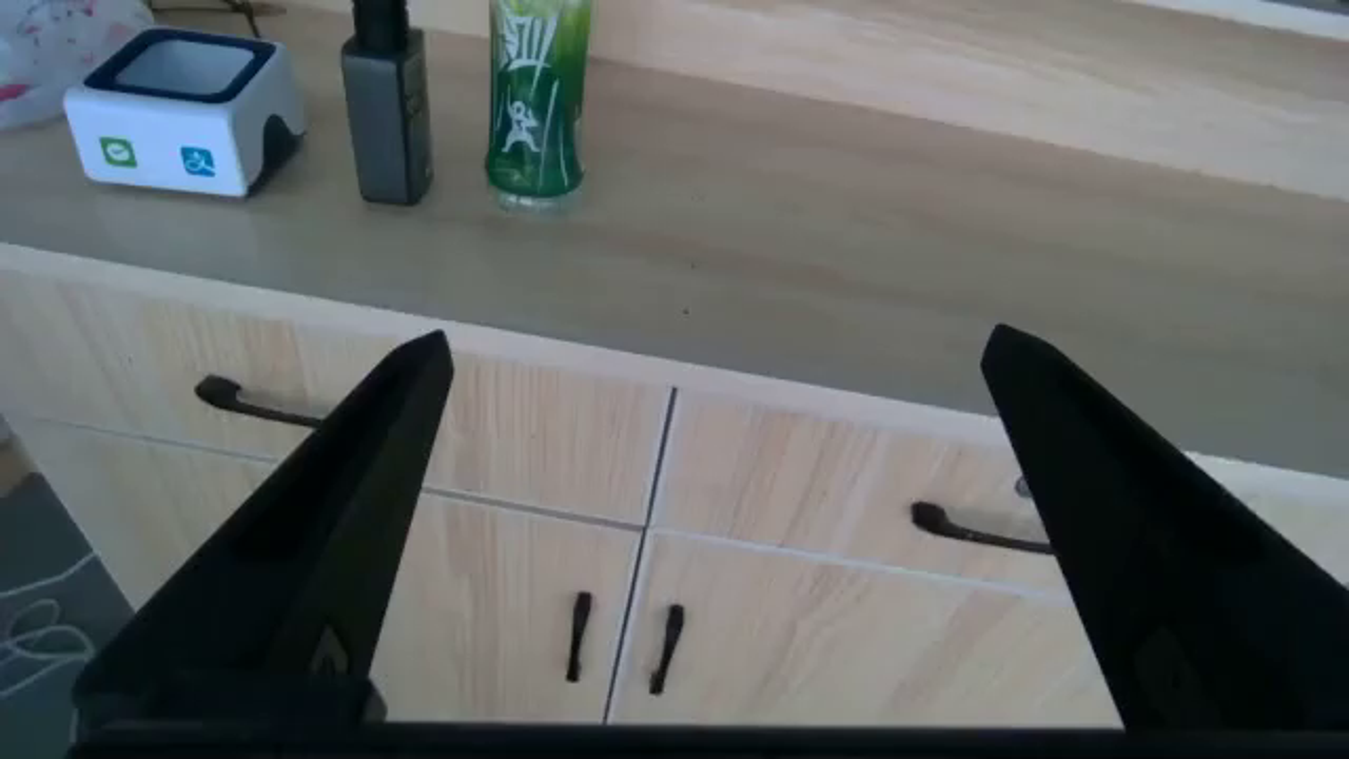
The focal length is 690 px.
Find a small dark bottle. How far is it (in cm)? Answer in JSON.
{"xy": [388, 117], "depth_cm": 42.6}
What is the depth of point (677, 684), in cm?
67.9
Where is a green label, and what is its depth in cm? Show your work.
Position in the image: (536, 106)
Endpoints: (491, 102), (582, 104)
Size in pixels = √((582 − 491)² + (104 − 102)²) = 91 px
True size ≈ 5.8 cm
Depth = focal length × true size ÷ size in pixels = 690 × 5.8 ÷ 91 = 44.0 cm
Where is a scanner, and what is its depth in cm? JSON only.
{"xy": [180, 117], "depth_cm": 41.5}
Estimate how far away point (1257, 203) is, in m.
0.716
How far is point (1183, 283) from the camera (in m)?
0.578
